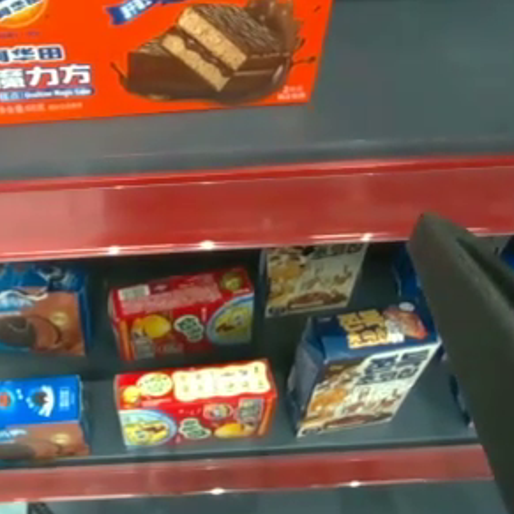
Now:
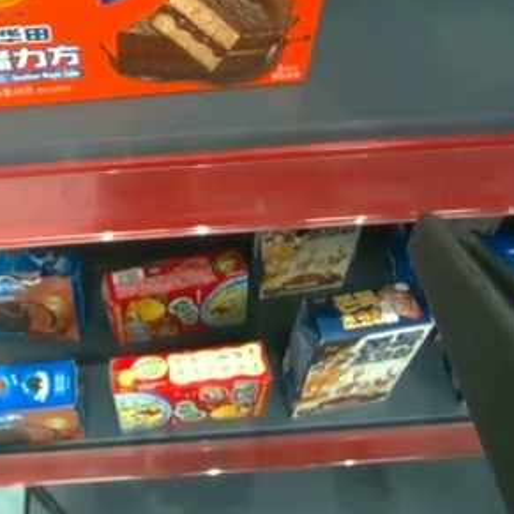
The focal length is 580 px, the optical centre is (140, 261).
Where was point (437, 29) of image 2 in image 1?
[440, 52]
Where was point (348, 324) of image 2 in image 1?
[353, 343]
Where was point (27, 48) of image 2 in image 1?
[40, 66]
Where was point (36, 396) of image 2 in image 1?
[40, 411]
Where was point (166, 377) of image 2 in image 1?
[171, 393]
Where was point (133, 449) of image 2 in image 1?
[136, 466]
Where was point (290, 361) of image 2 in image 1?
[295, 379]
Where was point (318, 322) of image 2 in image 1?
[323, 341]
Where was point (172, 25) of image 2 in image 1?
[181, 46]
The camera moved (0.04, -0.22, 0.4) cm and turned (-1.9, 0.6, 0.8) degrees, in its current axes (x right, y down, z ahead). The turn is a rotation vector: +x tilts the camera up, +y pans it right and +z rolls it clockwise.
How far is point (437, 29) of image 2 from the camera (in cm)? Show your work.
Same point in image 1: (440, 52)
Lens distortion: small
Without the rotation = (440, 52) rotated by (1.9, -0.6, -0.8) degrees = (433, 27)
Shift in x = 433 - 437 = -4 px, too small to triangulate
Depth by eye ≈ 29.0 cm
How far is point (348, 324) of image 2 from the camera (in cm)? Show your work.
Same point in image 1: (353, 343)
Lens distortion: small
Without the rotation = (353, 343) rotated by (1.9, -0.6, -0.8) degrees = (346, 320)
Shift in y = 320 - 324 = -4 px, too small to triangulate
Depth by eye ≈ 45.7 cm
